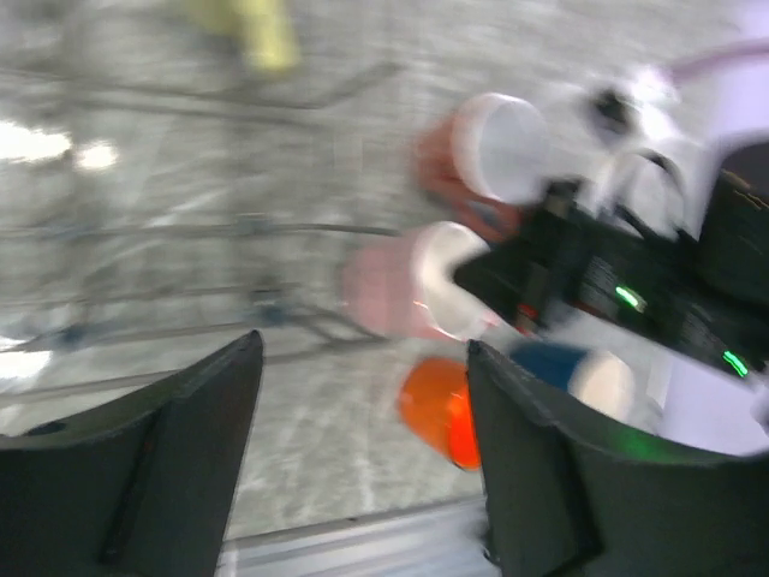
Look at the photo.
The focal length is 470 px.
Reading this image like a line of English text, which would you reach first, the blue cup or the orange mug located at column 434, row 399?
The orange mug.
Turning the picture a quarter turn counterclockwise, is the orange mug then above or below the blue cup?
Below.
